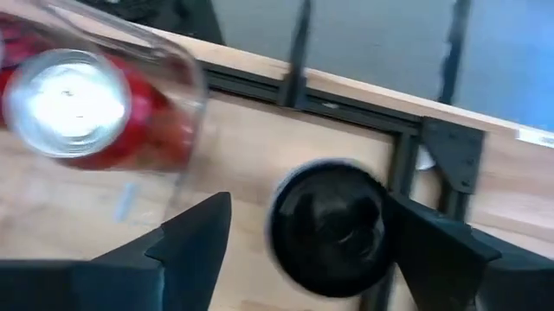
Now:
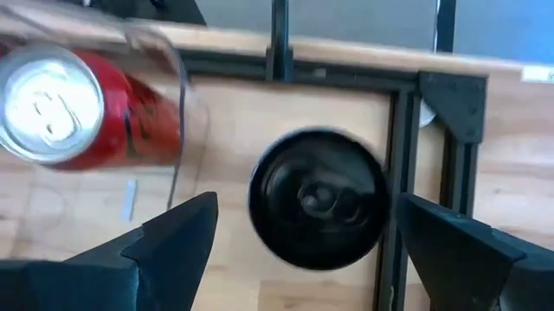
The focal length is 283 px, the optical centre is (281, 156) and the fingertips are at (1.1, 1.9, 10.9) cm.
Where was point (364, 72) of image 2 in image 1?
[371, 111]
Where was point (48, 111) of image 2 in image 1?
[70, 108]
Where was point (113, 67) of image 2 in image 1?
[139, 76]
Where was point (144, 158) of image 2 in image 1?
[151, 163]
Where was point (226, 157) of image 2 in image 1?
[228, 171]
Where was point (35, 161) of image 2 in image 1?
[50, 155]
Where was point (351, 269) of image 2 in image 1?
[335, 304]
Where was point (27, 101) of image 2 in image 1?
[52, 96]
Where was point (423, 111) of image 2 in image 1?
[423, 156]
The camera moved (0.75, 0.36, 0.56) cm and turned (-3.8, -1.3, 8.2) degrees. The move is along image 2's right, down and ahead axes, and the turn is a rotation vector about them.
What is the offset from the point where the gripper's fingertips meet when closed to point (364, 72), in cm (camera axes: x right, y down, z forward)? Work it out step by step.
In image 1: (371, 111)
Lens distortion: small
With the camera's turn undone = (371, 111) rotated by (3.8, 1.3, -8.2) degrees = (371, 78)
Disparity in x = 371 - 364 = 7 px, too small to triangulate
Estimated depth ≈ 24.7 cm
Right of the camera = (x - centre x) × depth / focal length = (364 - 281) × 24.7 / 283 = 7.2 cm
Down from the camera = (y - centre y) × depth / focal length = (72 - 156) × 24.7 / 283 = -7.3 cm
From the fingertips = (right, down, depth) - fingertips = (7.2, -7.3, 24.7) - (1.1, 1.9, 10.9) = (6.1, -9.2, 13.8) cm
Between the fingers? no
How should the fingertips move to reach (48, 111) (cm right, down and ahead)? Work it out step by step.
In image 1: (70, 108)
Lens distortion: small
With the camera's turn undone = (70, 108) rotated by (3.8, 1.3, -8.2) degrees = (72, 120)
Disparity in x = 72 - 48 = 24 px
Pixels from centre = 72 - 281 = -209 px
Depth = (focal length × move right - pixels from centre × move ahead) / disparity = (283 × 0.75 - (-209) × 0.56) / 24 = (212.25 - (-117.04)) / 24 = 329.29 / 24 = 13.7 cm
Right of the camera ≈ -11.5 cm
Down from the camera ≈ -2.2 cm
From the fingertips = (right, down, depth) - fingertips = (-11.5, -2.2, 13.7) - (1.1, 1.9, 10.9) = (-12.6, -4.1, 2.8) cm
Between the fingers? no
